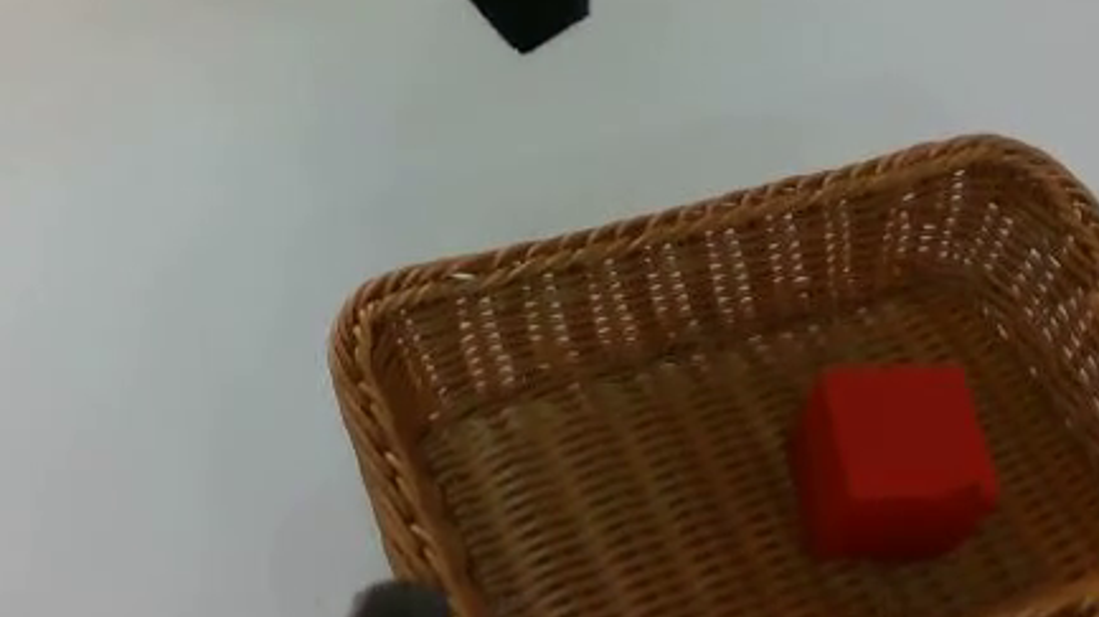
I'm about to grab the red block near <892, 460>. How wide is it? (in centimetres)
6.6 cm

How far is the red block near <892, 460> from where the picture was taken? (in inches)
19.7 in

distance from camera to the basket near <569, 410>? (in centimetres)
56.4 cm

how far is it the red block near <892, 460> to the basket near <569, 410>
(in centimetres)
11.9 cm

